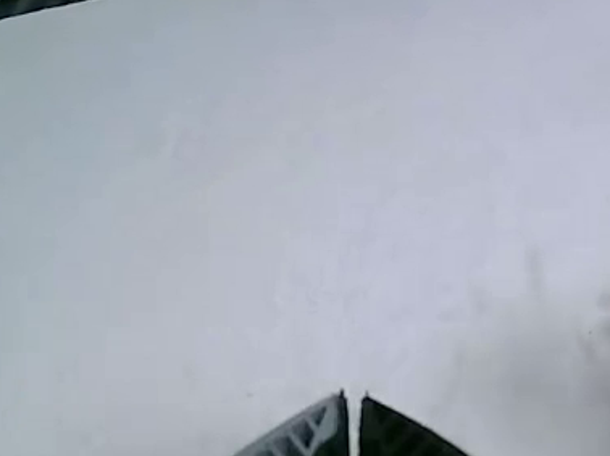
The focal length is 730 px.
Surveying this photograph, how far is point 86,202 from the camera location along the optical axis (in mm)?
343

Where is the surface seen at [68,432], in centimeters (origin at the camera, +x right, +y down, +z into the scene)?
(-8.1, 7.1, 25.9)

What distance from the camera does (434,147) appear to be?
0.290m

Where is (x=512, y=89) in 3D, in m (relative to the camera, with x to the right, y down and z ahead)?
(0.085, -0.057, 0.296)

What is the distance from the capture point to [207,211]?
12.25 inches

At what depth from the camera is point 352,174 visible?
29.6 cm

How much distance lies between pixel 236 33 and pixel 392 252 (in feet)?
0.621

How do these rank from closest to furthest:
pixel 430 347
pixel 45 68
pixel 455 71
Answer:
pixel 430 347
pixel 455 71
pixel 45 68

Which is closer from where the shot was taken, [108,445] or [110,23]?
[108,445]

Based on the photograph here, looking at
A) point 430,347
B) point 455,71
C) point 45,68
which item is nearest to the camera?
point 430,347

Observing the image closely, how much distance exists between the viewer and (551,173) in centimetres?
26.0

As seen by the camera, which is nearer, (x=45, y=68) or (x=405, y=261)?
(x=405, y=261)

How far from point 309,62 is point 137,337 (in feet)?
0.523

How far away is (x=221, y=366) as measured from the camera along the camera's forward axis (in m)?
0.255

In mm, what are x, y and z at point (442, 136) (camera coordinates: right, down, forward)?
(55, -37, 293)

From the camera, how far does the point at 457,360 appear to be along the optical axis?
225 mm

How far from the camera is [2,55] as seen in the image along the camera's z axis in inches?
18.45

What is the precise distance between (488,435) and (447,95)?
0.154 m

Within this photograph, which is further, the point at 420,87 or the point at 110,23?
the point at 110,23

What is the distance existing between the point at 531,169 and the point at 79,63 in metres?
0.275

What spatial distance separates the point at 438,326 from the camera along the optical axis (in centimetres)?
23.5

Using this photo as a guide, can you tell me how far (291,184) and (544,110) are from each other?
10.5 cm

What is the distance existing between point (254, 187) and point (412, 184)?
69mm
